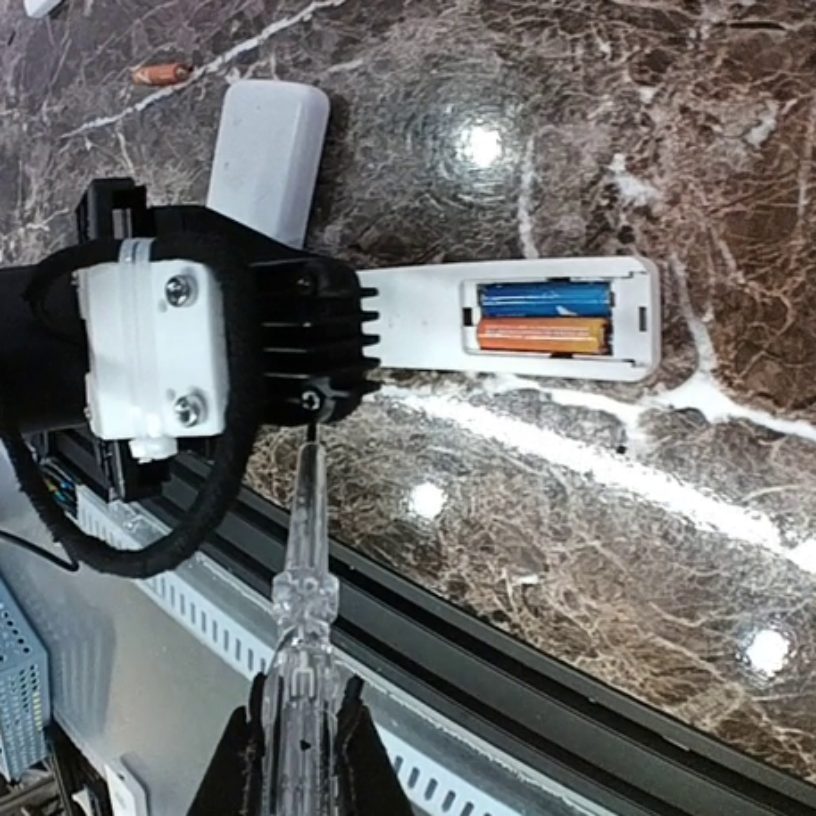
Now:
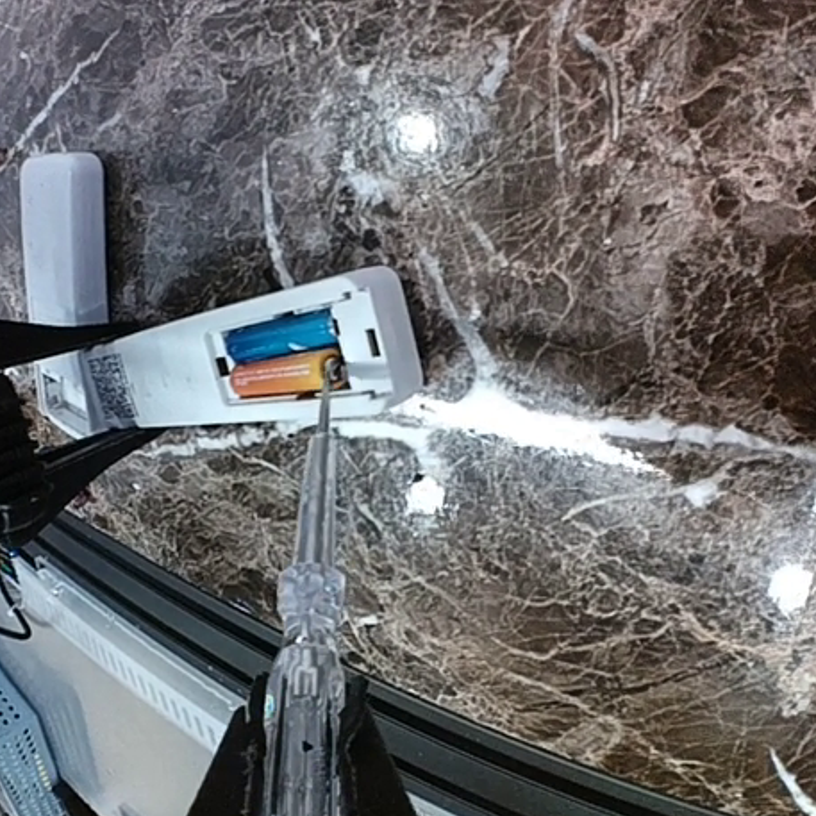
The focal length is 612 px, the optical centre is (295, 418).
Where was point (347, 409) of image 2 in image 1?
[603, 372]
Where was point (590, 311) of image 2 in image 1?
[801, 333]
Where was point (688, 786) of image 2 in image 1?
[785, 754]
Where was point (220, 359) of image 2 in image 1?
[466, 309]
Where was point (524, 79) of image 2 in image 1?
[785, 139]
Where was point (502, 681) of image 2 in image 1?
[648, 645]
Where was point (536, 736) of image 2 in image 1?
[663, 700]
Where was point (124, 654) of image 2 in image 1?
[201, 597]
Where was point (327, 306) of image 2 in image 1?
[608, 279]
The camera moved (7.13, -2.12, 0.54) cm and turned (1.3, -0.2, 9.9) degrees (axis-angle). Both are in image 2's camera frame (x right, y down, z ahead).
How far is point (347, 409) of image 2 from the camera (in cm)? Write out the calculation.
Match in image 1: (603, 372)
Lens distortion: too large to triangulate
Depth by eye ≈ 15.6 cm
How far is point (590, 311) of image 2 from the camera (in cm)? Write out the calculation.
Match in image 1: (801, 333)
Lens distortion: too large to triangulate
Depth by eye ≈ 12.7 cm
